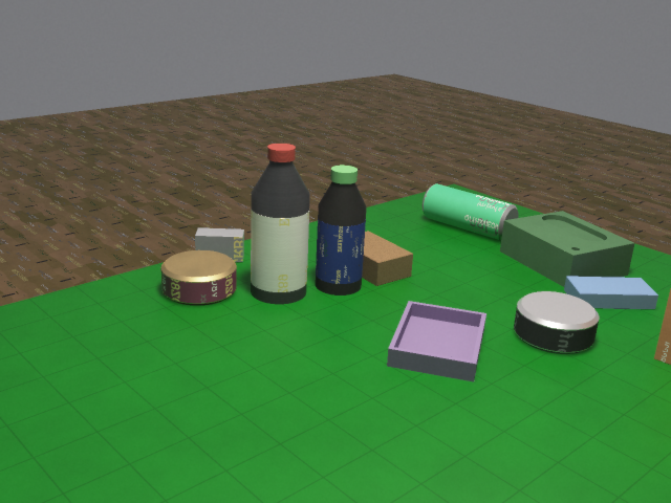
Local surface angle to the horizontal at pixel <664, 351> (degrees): 90
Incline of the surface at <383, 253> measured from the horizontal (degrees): 0
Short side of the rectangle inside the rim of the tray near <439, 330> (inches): 3
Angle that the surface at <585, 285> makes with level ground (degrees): 0
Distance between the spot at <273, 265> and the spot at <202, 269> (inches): 3
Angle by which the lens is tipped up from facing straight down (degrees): 67
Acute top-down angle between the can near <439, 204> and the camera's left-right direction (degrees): 40
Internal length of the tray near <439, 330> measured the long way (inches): 4
